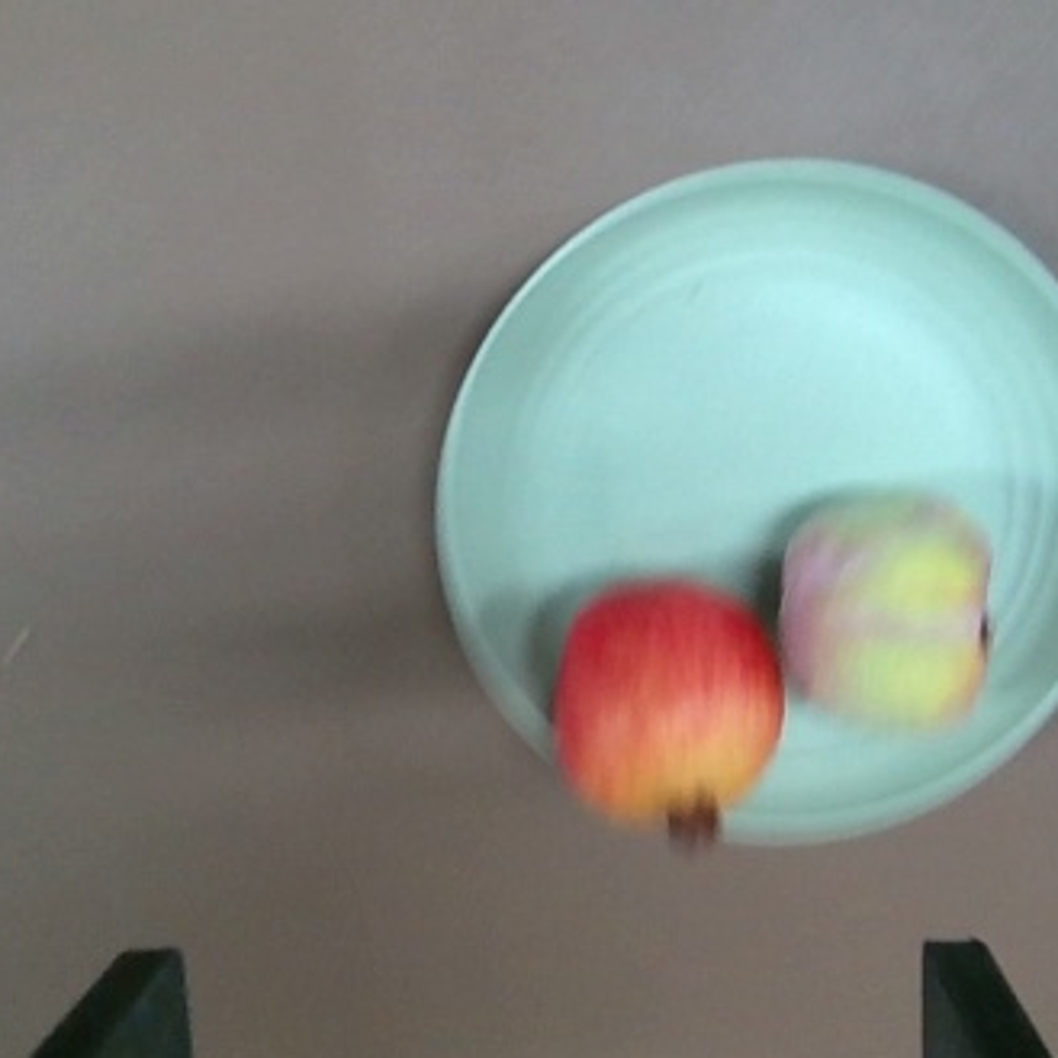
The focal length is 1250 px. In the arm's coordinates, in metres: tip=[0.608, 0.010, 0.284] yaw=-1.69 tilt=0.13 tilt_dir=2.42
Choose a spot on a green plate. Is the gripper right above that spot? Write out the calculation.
Green plate: pixel (783, 332)
Going straight down, the gripper lands at: (657, 510)
Error right in the picture ≈ 0.042 m
Error up in the picture ≈ 0.060 m
Picture right, in the arm's axes = (cos(yaw), sin(yaw)) = (cos(-1.69), sin(-1.69)) = (-0.119, -0.993)
Picture up, in the arm's axes = (-sin(yaw), cos(yaw)) = (0.993, -0.119)
Move = error right × picture right + error up × picture up = 0.042 × (-0.119, -0.993) + 0.060 × (0.993, -0.119) = (0.055, -0.049) m
Target = tip + move = (0.608, 0.010) + (0.055, -0.049) = (0.663, -0.039) m
Length of the move = √(0.055² + (-0.049)²) = 0.074 m
Lined up (within 0.02 m)? 0.074 ≥ 0.02, so no
